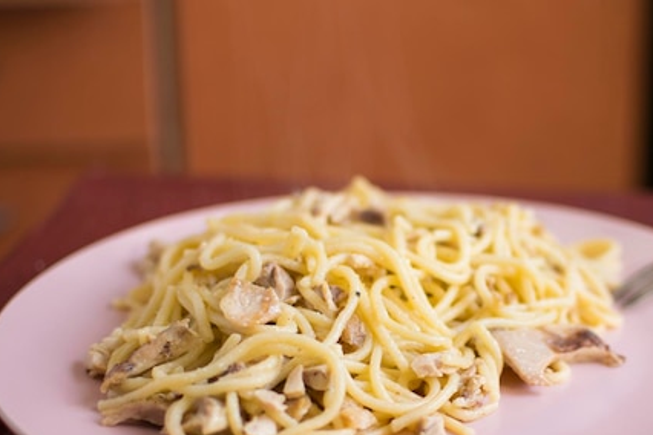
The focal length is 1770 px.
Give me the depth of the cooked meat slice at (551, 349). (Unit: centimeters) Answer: It's 59.6 centimeters away.
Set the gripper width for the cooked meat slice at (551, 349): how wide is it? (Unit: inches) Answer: Somewhere near 0.8 inches.
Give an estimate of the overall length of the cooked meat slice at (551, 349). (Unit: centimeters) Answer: About 3.9 centimeters, I think.
